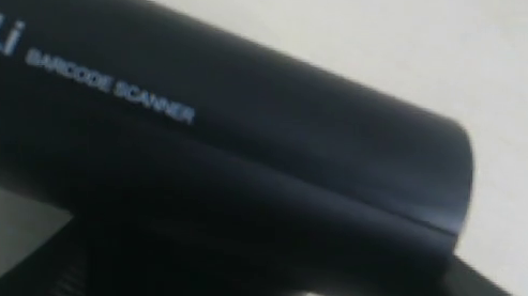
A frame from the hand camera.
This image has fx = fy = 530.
The arm's lateral step to align the jaws with the scanner located at [167, 140] is 0.010 metres to the left.
In end-effector coordinates, the vertical delta from the gripper's pointing axis to the scanner located at [167, 140] is 0.039 metres up.
